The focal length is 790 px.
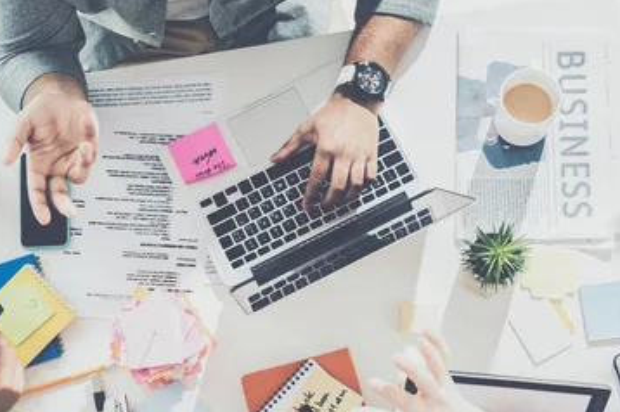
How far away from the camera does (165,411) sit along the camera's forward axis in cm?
118

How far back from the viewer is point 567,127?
1.32m

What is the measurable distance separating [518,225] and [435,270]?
0.49ft

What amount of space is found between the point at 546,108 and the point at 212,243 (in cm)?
56

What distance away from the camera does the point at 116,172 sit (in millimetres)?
1259

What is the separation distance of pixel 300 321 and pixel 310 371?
8cm

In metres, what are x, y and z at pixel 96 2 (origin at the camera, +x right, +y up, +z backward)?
(-0.35, 0.34, -1.31)

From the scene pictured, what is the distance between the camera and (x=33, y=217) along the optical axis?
124 cm

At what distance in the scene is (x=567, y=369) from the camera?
1233 millimetres

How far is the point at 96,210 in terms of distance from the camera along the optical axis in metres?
1.25

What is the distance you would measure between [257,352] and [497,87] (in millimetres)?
574

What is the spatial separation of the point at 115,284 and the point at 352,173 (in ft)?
1.34

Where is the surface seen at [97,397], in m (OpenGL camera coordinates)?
(-0.32, -0.29, -1.18)

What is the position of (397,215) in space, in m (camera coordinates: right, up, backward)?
(0.13, -0.02, -1.26)

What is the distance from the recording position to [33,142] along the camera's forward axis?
3.96ft

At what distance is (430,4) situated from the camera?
1.35 metres

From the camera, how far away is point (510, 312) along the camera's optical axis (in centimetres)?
124

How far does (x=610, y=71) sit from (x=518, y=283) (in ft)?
1.24
